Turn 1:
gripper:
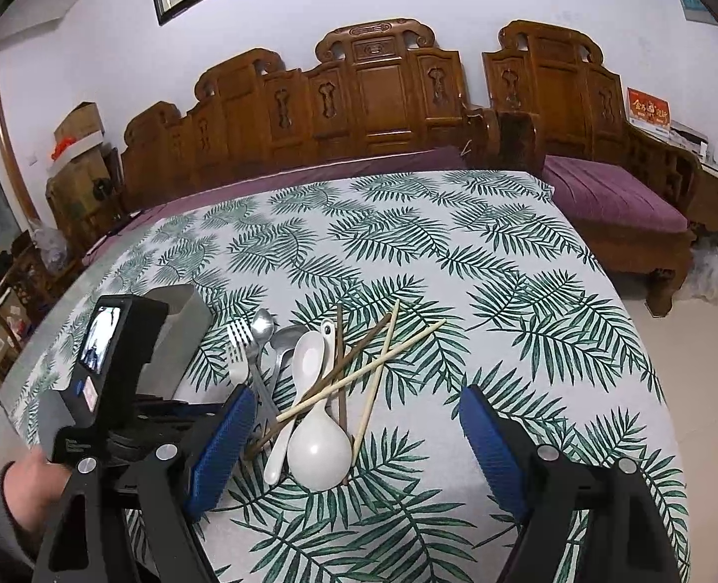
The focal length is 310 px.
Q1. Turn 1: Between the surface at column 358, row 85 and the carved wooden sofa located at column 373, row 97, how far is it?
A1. 91 millimeters.

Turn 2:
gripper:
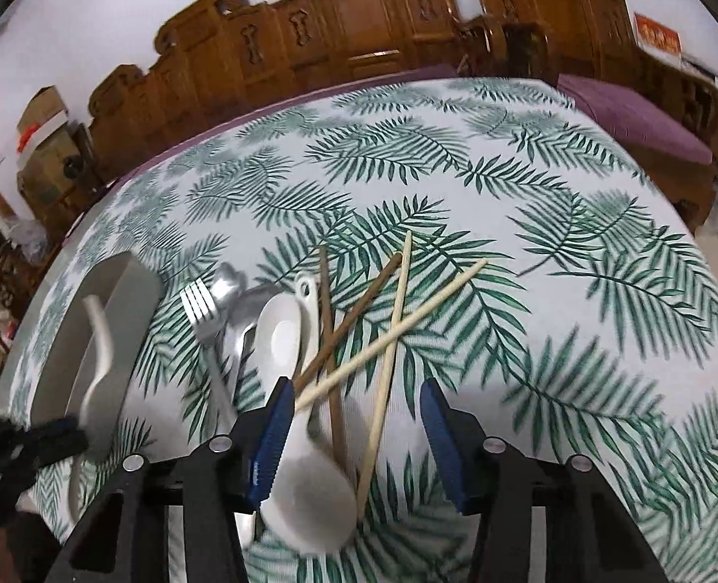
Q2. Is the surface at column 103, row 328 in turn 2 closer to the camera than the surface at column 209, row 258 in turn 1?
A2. Yep.

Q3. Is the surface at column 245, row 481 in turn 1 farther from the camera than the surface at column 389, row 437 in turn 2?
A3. Yep.

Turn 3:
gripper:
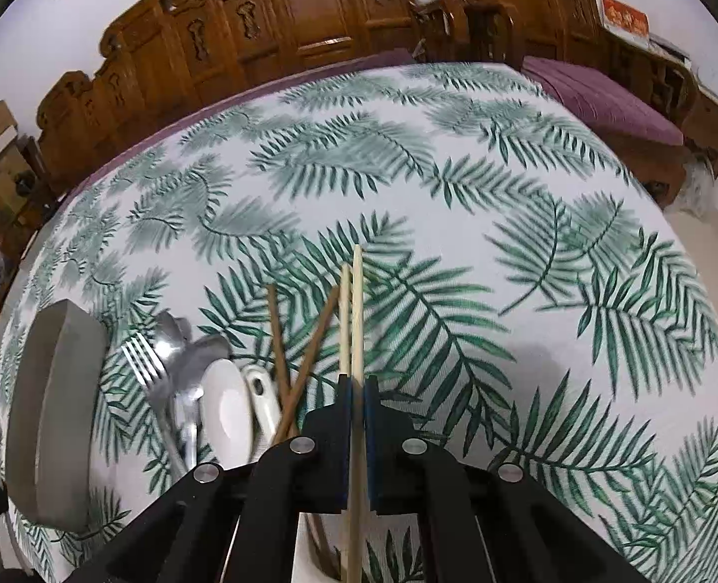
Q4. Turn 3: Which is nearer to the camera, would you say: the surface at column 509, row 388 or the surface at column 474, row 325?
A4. The surface at column 509, row 388.

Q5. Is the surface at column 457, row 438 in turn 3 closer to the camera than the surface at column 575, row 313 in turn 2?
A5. Yep.

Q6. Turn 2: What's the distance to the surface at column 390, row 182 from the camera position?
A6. 280 millimeters.

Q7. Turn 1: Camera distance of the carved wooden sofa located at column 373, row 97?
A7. 1144 millimeters.

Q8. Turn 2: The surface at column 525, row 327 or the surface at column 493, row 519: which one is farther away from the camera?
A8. The surface at column 525, row 327.

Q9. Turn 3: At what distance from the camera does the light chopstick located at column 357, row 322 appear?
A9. 149 millimeters.

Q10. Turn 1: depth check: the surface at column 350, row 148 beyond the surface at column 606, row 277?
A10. Yep.

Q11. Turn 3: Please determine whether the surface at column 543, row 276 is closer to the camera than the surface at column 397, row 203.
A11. Yep.

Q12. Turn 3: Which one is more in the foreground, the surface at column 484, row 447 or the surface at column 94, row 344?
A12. The surface at column 484, row 447.

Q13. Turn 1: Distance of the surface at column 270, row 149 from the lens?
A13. 1334 millimeters.

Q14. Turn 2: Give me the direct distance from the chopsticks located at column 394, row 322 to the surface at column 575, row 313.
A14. 117 millimeters.

